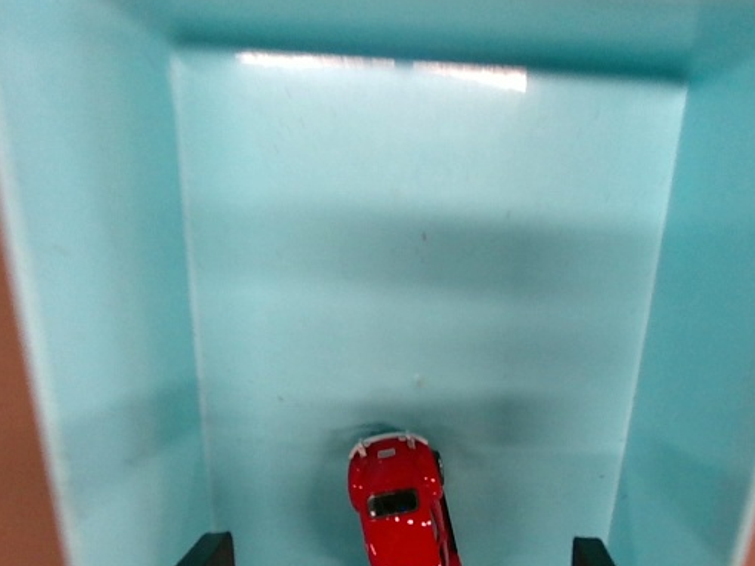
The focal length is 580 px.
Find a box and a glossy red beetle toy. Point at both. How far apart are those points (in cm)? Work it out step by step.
Box: pixel (517, 225), depth: about 26.2 cm
Glossy red beetle toy: pixel (394, 473), depth: about 26.2 cm
Offset in the image plane: about 12.6 cm
Depth offset = 26.2 - 26.2 = 0.0 cm
Distance = sqrt(offset in the image plane^2 + depth offset^2) = sqrt(12.6^2 + 0.0^2) = 12.6 cm
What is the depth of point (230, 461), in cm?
29.7
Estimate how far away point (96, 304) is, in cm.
20.8
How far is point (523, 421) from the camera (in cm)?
29.3
